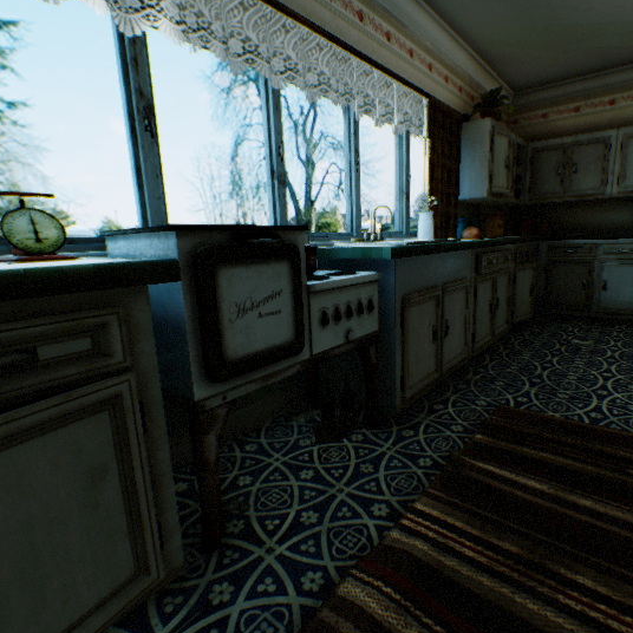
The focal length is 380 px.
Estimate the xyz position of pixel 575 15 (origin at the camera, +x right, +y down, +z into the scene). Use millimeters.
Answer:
(2509, -2899, 3474)

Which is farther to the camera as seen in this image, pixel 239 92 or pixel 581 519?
pixel 239 92

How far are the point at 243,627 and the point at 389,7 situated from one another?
159 inches

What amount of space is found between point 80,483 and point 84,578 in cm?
27

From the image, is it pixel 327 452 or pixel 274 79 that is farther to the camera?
pixel 274 79

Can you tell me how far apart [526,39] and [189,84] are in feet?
230

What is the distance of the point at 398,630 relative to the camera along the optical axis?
3.62ft

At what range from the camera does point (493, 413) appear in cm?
239

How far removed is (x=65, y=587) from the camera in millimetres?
1035

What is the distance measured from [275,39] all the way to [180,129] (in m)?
71.3

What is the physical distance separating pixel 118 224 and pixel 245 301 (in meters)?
72.1

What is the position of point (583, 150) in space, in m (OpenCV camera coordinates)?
(3.54, -2.19, 4.76)

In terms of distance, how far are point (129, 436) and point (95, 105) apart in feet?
237

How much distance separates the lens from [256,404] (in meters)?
2.47

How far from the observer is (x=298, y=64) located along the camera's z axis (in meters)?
2.48

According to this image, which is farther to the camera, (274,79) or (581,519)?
(274,79)

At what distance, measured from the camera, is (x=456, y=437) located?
2.19 meters

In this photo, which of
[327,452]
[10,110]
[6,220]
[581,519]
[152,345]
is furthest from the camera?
[10,110]

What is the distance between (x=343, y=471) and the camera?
1945 mm

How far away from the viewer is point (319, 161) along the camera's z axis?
7075 cm

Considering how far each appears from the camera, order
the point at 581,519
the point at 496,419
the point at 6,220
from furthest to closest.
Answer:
1. the point at 496,419
2. the point at 581,519
3. the point at 6,220

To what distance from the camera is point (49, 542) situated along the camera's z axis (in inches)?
39.2

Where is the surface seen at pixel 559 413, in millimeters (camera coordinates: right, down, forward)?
(1598, 641, 2384)
